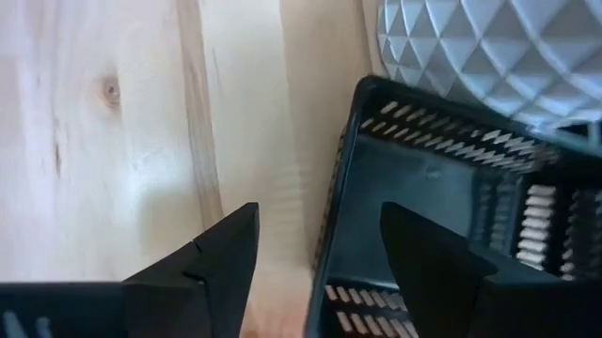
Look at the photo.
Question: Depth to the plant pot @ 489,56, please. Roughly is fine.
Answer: 12 centimetres

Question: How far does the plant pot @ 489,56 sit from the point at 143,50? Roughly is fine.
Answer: 17 centimetres

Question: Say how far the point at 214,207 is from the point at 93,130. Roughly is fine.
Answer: 7 centimetres

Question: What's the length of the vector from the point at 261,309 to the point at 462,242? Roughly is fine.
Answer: 13 centimetres

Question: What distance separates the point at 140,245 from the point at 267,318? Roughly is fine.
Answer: 8 centimetres

